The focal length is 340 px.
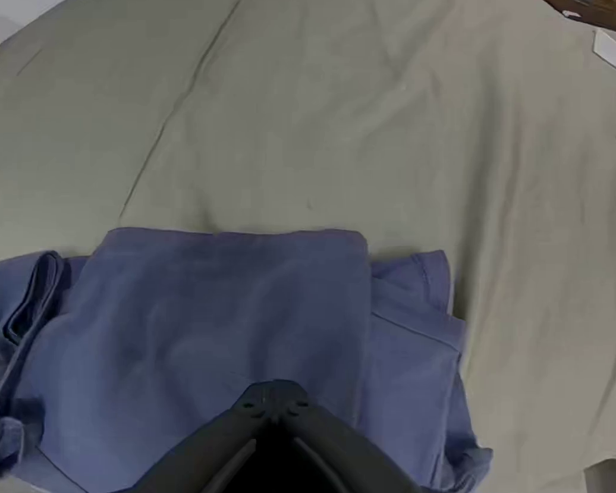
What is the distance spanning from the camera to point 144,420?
13.4 centimetres

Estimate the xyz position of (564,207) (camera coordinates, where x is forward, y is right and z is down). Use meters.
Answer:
(0.186, 0.173, -0.026)

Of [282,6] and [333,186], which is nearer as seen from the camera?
[333,186]

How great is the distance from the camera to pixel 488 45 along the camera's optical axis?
26.7cm

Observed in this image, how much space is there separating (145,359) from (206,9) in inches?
17.23

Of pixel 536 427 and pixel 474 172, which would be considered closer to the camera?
pixel 536 427

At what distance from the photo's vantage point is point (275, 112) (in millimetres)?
248

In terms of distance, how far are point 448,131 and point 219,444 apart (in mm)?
234

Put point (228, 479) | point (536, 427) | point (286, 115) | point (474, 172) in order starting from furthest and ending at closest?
point (286, 115) → point (474, 172) → point (536, 427) → point (228, 479)

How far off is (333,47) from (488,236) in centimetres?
22.0

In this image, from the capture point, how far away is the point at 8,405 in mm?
138

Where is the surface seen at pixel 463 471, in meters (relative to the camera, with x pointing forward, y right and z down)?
(0.127, 0.077, 0.105)

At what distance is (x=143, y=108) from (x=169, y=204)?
0.437 feet

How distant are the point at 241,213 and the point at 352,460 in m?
0.168

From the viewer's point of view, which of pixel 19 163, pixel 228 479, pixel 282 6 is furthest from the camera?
pixel 282 6

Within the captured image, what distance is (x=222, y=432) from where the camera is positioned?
72 mm

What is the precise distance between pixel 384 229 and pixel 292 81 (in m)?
0.156

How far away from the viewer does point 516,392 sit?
14.4cm

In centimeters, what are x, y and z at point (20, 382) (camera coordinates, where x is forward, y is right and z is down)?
(14.7, -17.7, 8.6)

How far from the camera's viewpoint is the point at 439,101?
235mm

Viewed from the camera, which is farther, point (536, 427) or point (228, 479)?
point (536, 427)

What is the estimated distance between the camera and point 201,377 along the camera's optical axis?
0.471ft

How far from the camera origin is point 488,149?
21.1 cm
